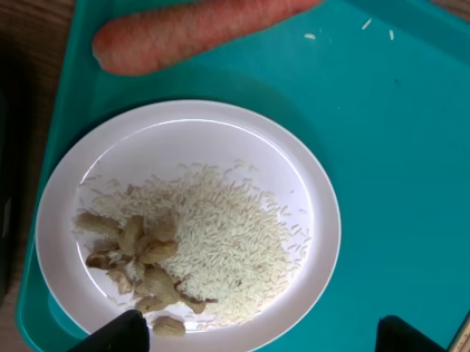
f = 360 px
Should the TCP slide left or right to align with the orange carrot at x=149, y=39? left
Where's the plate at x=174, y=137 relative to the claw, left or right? left
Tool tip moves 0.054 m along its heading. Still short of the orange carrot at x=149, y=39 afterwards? yes
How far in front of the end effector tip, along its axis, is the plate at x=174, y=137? ~5.5 in
